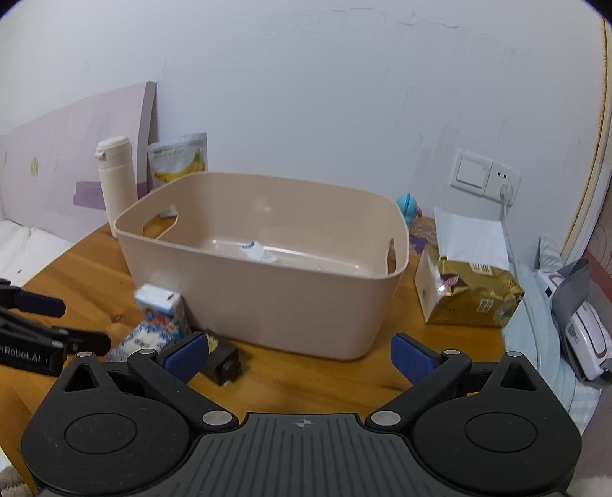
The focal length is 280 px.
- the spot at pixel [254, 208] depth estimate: 409 mm
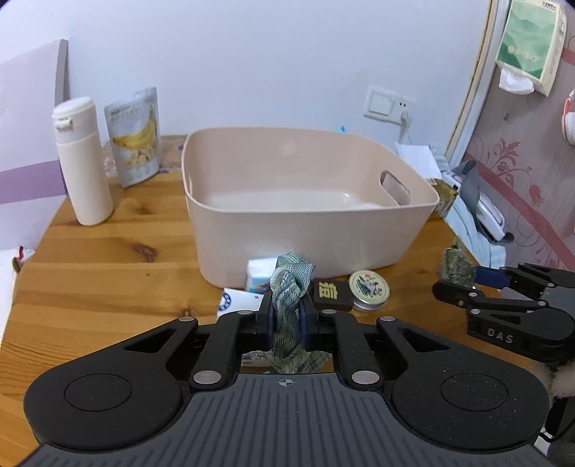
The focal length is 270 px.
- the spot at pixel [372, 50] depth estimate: 549 mm
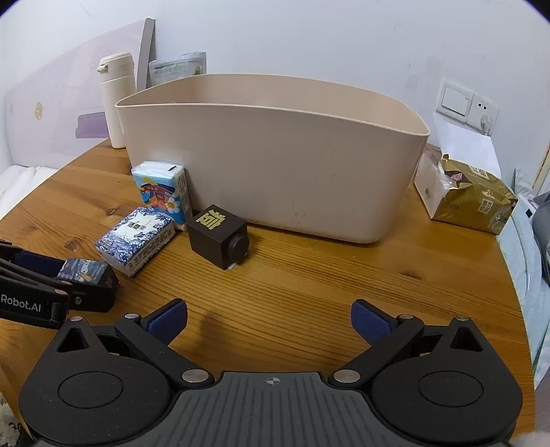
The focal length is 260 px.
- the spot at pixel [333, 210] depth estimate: 204 mm
